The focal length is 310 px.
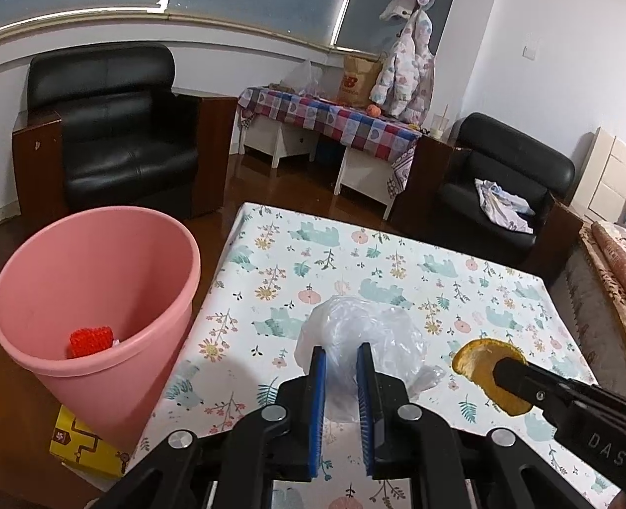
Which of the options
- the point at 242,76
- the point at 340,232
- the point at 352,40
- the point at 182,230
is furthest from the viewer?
the point at 352,40

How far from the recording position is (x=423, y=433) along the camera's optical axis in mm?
62

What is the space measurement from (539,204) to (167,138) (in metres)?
1.964

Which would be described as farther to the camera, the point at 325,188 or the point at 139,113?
the point at 325,188

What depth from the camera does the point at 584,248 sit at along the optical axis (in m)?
0.934

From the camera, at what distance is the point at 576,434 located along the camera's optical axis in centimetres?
6.7

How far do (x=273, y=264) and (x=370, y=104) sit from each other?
1801mm

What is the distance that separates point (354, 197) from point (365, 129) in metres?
0.472

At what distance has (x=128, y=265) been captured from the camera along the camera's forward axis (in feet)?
1.099

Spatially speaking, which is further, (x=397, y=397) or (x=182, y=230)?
(x=182, y=230)

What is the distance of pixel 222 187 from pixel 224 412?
1271 mm

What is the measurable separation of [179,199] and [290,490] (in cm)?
120.7

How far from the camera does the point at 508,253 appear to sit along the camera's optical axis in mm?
1222

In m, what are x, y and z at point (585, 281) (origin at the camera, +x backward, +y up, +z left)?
(-0.818, -0.083, -1.028)

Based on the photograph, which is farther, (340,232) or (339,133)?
(339,133)

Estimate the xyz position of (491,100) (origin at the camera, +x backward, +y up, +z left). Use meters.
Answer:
(-1.626, 1.079, -1.172)

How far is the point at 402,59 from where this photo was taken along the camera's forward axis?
1.525m

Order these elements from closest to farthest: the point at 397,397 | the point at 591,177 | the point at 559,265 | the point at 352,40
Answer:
the point at 397,397 → the point at 559,265 → the point at 591,177 → the point at 352,40

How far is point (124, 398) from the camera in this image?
0.195m

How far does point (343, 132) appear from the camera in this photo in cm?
166.4

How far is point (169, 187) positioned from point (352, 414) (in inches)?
46.16

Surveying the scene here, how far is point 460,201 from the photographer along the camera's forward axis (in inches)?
52.82

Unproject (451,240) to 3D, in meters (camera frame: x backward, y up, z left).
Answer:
(-1.421, 0.078, -0.688)
